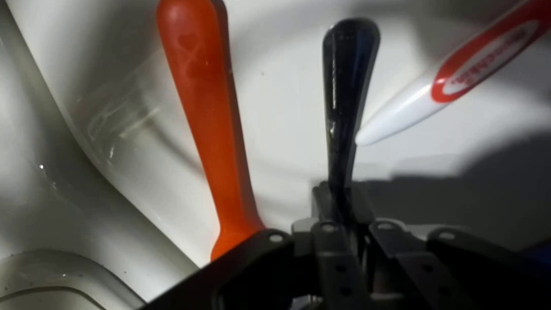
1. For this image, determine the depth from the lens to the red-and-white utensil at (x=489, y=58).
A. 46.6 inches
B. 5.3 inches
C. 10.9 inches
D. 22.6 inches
B
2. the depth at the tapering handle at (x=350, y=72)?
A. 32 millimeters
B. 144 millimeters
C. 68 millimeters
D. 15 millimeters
B
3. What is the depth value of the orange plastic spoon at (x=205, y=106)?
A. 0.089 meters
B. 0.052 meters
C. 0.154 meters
C
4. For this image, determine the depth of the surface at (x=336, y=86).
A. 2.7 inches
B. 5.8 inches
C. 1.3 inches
B
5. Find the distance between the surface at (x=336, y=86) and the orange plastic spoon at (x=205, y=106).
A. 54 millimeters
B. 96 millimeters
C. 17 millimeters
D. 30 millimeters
A
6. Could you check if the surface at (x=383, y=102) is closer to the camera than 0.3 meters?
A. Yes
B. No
A
